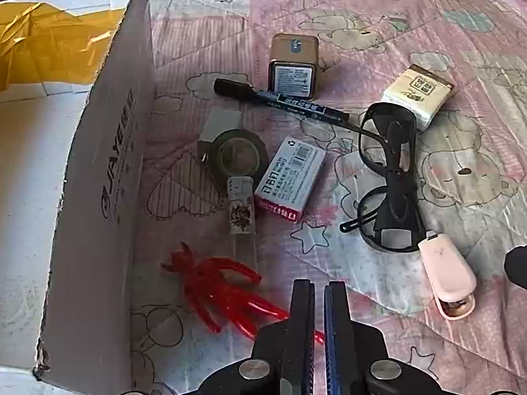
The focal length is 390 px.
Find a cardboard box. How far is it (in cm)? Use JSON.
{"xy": [27, 234], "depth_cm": 24.8}
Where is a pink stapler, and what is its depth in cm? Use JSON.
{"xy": [450, 277], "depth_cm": 24.8}
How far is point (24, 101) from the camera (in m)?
0.327
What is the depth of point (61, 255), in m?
0.131
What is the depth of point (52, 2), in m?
0.261
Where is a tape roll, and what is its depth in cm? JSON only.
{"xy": [237, 153], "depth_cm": 30.8}
